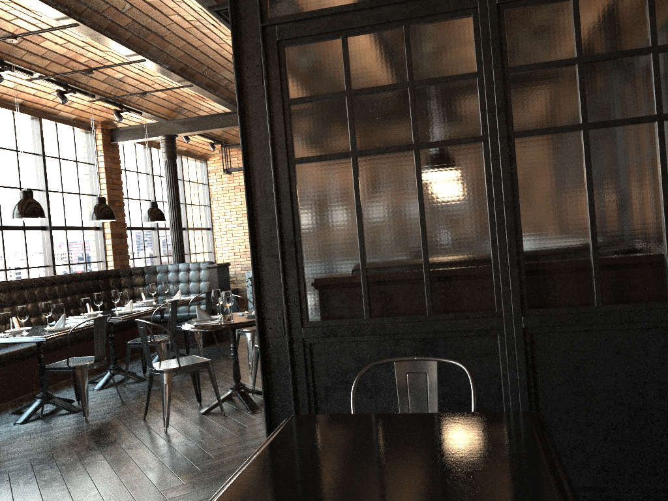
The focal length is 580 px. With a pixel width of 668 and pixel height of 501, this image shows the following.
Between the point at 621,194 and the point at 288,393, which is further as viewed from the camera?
the point at 288,393

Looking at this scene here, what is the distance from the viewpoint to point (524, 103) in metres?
2.70

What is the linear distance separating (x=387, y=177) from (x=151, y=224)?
8.93m

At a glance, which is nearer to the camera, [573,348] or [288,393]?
[573,348]

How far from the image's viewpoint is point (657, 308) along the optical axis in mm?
2592

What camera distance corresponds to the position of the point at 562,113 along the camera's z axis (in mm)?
2666

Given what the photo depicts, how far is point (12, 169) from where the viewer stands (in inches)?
302

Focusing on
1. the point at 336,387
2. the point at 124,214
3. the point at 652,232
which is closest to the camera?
the point at 652,232

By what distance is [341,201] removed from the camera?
291 centimetres

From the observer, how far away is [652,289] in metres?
2.61

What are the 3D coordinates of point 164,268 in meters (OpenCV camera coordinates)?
(-2.59, 0.27, 8.84)

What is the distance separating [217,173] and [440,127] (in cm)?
1111

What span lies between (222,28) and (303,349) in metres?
4.14

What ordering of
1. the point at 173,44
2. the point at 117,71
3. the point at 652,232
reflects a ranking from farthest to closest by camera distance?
the point at 117,71, the point at 173,44, the point at 652,232

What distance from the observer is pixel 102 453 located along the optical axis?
404cm

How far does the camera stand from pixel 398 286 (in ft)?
9.39

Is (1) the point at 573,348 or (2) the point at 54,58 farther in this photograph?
(2) the point at 54,58

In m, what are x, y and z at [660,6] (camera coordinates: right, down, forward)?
(1.45, -1.08, 2.56)

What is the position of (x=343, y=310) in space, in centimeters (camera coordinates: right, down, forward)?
(5, 31, 293)

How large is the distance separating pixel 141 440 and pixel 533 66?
3.61 metres

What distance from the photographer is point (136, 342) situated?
6.11 m

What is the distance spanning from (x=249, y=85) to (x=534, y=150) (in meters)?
1.45

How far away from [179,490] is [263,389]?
89 centimetres
